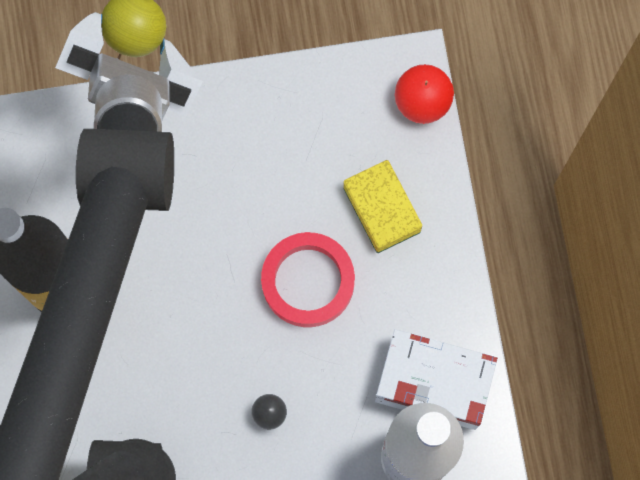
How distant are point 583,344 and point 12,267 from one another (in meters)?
1.341

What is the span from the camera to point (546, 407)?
8.084 ft

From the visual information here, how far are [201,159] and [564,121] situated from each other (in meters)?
1.110

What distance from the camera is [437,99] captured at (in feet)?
5.282

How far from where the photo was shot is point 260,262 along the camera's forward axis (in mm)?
1626

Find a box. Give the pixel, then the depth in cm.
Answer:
(436,377), 153.1 cm

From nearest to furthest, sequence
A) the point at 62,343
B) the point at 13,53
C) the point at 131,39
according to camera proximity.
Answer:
1. the point at 62,343
2. the point at 131,39
3. the point at 13,53

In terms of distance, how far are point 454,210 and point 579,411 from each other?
0.937 meters

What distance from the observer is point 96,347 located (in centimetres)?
101.5

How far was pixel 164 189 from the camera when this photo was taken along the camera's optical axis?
3.667 ft

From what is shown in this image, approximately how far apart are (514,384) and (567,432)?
12.3cm

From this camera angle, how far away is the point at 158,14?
4.463ft

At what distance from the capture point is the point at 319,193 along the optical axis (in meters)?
1.645

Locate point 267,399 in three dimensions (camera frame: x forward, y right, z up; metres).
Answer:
(1.552, -0.058, -0.176)

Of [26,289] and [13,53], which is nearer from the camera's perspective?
[26,289]

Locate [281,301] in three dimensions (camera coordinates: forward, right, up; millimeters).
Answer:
(1591, -44, -70)

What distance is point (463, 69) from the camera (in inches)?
102.91

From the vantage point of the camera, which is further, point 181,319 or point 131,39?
point 181,319
